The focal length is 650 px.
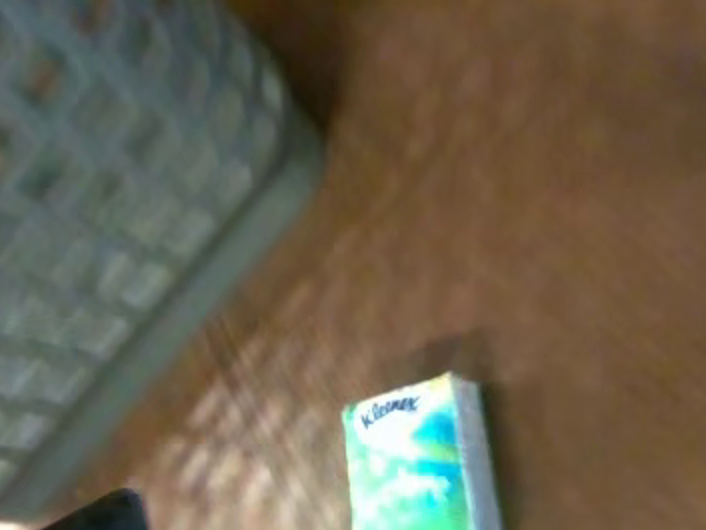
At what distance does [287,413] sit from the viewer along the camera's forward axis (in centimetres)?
33.0

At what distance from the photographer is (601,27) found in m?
0.293

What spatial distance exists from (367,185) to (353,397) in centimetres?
11.7

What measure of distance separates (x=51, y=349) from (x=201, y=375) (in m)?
0.076

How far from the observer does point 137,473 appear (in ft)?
1.286

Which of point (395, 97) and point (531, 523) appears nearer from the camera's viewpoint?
point (531, 523)

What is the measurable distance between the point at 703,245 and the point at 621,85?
0.088m

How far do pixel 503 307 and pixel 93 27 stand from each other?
0.648 ft

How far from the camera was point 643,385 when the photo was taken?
8.60 inches

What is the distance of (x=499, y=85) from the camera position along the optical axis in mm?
321

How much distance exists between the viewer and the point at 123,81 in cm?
29.1

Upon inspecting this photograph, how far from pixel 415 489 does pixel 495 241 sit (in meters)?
0.115

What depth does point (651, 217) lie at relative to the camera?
0.790 feet

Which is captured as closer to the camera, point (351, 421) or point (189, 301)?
point (351, 421)

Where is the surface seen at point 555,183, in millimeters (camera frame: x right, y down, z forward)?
(89, -36, 276)

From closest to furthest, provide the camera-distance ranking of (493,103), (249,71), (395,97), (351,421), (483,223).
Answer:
(351,421)
(483,223)
(493,103)
(249,71)
(395,97)

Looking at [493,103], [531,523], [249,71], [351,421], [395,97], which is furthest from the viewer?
[395,97]

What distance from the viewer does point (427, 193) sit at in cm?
32.5

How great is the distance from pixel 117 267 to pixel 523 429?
0.714 ft

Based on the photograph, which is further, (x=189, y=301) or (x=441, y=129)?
(x=189, y=301)

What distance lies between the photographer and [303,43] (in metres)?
0.454

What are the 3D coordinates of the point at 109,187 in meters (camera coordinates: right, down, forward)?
(-0.108, -0.035, 0.316)

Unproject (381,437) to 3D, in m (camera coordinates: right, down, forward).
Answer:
(0.012, 0.066, 0.249)
